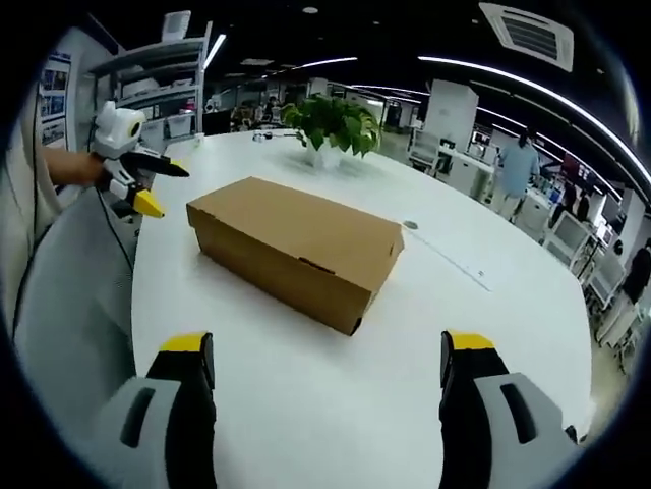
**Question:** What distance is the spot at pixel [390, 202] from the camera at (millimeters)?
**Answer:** 607 mm

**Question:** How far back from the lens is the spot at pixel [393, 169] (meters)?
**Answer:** 0.930 m

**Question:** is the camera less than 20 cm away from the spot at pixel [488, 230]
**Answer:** nope

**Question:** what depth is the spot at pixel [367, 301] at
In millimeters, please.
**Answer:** 199 mm

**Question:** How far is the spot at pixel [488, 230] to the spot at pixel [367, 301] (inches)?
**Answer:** 24.3 in

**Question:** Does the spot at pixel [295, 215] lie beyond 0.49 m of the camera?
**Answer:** nope

